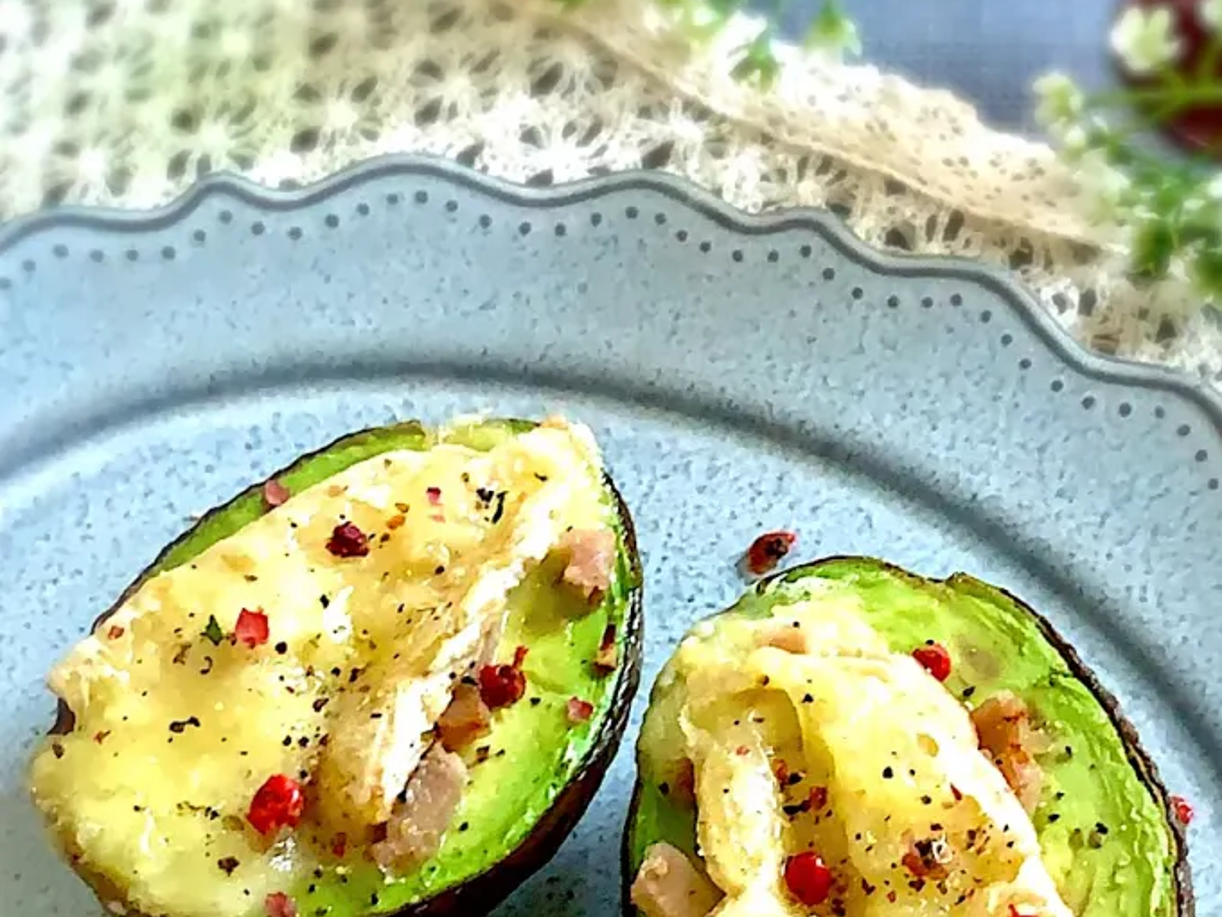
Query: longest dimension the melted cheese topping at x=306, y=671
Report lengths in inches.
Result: 3.4 inches
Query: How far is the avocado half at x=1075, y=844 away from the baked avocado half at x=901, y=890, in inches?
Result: 1.0 inches
